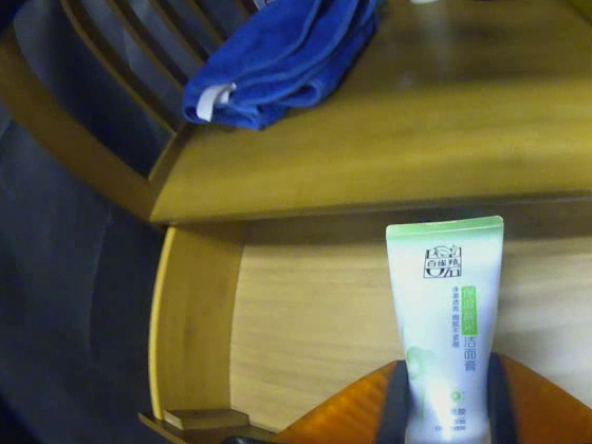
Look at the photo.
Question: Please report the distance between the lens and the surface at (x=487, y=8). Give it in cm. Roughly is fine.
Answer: About 25 centimeters

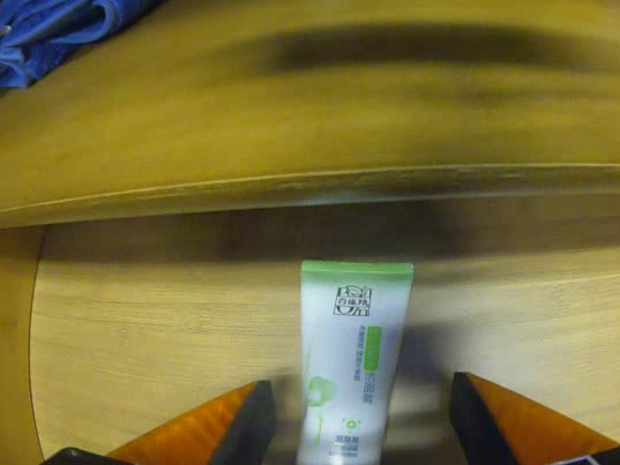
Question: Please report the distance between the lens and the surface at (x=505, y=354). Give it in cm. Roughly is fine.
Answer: About 12 centimeters

